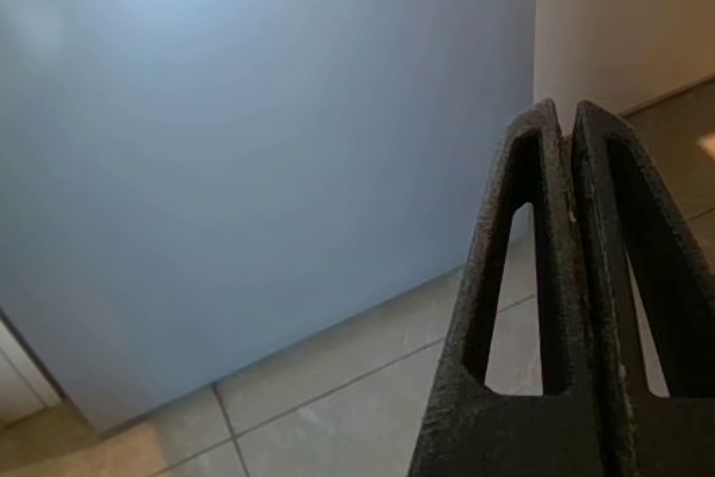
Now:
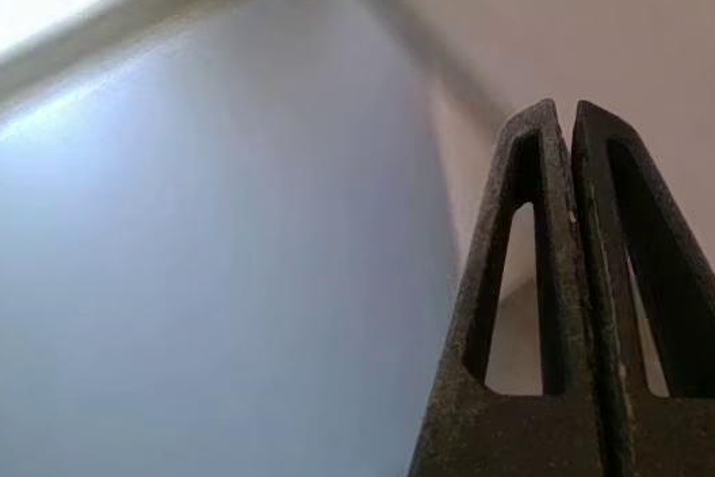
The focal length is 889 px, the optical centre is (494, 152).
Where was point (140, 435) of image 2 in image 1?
[243, 87]
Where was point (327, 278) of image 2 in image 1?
out of view
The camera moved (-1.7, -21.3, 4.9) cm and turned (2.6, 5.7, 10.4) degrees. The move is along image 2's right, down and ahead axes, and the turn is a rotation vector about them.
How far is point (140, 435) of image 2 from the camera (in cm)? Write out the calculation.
Match in image 1: (243, 87)
Lens distortion: small
Without the rotation = (243, 87) rotated by (-2.6, -5.7, -10.4) degrees = (141, 182)
Disparity in y = 182 - 435 = -253 px
Pixels from centre = 182 - 152 = 30 px
Depth = (focal length · move down - pixels from centre · move ahead) / disparity = (889 · (-21.3) - 30 · 4.9) / (-253) = (-18935.7 - 147) / (-253) = -19082.7 / (-253) = 75.4 cm
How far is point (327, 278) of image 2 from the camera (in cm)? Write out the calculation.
Match in image 1: out of view, so can't triangulate
Estimated depth ≈ 80.6 cm
